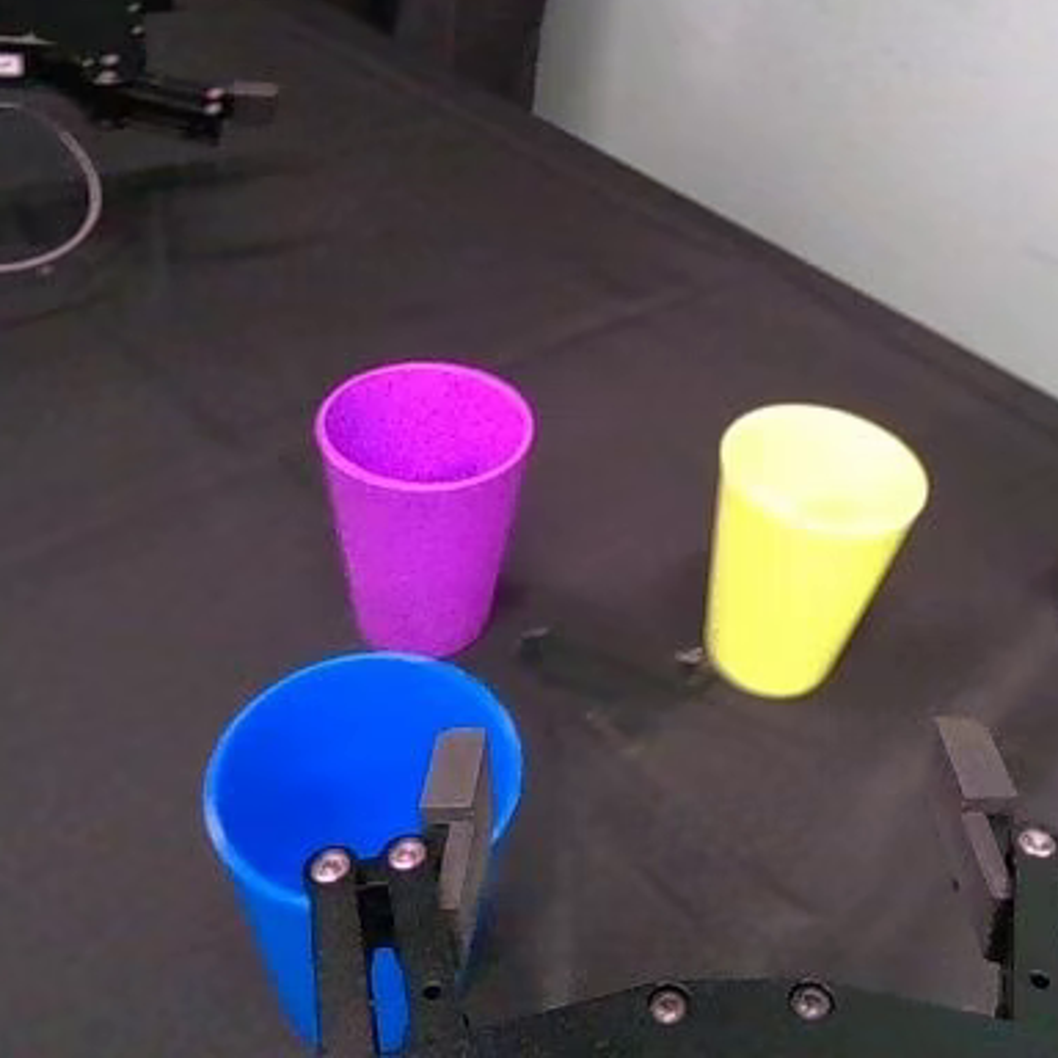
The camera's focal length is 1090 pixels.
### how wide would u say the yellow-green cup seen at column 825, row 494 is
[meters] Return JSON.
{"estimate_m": 0.053}

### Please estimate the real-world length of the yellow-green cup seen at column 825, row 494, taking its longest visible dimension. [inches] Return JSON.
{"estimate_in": 3.7}

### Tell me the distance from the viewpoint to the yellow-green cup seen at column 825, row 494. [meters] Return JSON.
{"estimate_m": 0.361}

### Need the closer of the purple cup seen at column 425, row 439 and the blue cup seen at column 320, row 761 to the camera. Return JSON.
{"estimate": "blue cup"}

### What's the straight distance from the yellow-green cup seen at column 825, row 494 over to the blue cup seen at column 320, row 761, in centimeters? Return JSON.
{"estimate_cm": 18.1}

